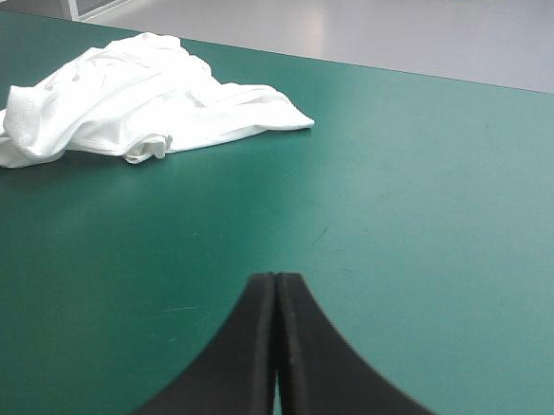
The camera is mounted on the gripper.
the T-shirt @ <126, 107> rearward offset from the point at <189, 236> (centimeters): 10
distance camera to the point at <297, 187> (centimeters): 46
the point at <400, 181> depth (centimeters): 48
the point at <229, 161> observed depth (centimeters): 49
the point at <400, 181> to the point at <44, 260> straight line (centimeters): 33
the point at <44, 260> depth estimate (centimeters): 36
